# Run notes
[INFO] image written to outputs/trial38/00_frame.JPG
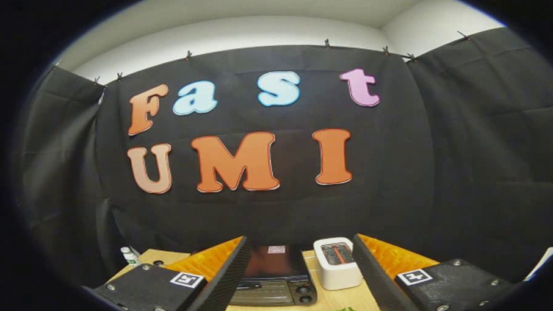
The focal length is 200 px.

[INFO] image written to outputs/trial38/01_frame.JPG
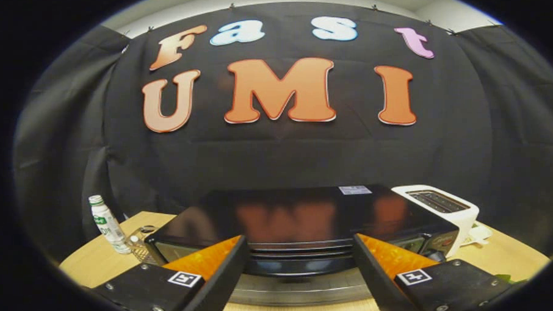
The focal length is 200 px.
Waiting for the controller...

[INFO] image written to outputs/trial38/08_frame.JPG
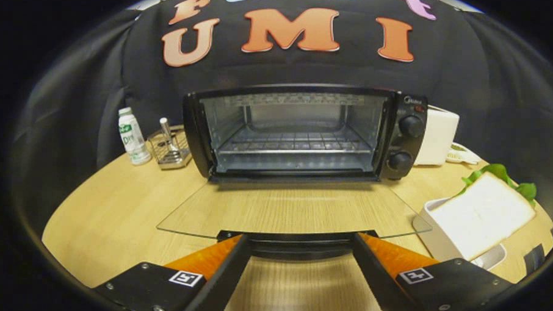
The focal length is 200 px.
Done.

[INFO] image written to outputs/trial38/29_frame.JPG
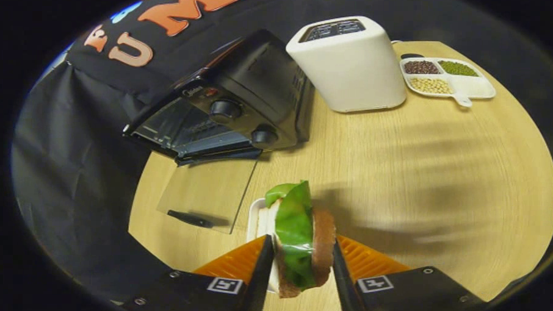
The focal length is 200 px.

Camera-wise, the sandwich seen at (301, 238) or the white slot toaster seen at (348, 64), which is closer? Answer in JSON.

{"result": "sandwich"}

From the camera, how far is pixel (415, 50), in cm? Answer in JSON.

{"result_cm": 32.0}

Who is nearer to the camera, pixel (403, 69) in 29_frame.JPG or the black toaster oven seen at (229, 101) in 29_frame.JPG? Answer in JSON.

{"result": "black toaster oven seen at (229, 101) in 29_frame.JPG"}

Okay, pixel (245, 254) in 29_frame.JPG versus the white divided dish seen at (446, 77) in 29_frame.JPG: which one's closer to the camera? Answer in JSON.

{"result": "pixel (245, 254) in 29_frame.JPG"}

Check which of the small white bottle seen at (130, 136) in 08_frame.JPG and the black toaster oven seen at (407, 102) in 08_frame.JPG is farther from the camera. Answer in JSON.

{"result": "small white bottle"}

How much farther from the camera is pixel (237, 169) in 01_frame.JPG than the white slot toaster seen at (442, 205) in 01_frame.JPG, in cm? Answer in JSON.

{"result_cm": 42.7}

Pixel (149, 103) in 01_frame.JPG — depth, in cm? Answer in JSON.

{"result_cm": 75.7}

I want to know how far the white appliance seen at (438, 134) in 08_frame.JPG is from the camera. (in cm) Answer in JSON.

{"result_cm": 32.7}

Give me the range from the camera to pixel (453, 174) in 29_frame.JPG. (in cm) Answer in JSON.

{"result_cm": 18.4}

